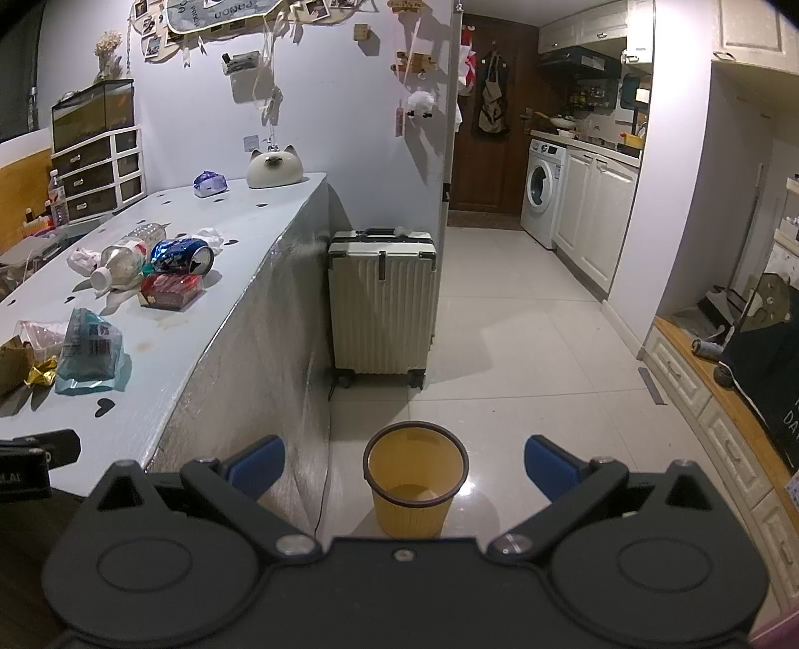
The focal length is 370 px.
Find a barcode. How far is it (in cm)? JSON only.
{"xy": [98, 345], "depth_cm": 28.8}
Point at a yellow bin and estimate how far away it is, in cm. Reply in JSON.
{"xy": [414, 463], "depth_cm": 101.0}
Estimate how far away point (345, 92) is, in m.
0.99
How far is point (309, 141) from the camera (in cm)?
108.5
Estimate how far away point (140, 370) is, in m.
0.32
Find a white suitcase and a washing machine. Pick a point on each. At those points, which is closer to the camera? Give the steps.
White suitcase: pixel (384, 275), depth ~ 115.5 cm
Washing machine: pixel (548, 159), depth ~ 248.1 cm
Depths: 115.5 < 248.1
Closer to the camera: white suitcase
